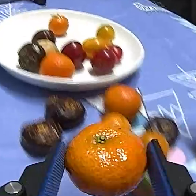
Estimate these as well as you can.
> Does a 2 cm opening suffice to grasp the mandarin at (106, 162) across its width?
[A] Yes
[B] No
B
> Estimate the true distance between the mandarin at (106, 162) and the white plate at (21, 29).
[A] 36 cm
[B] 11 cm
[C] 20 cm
A
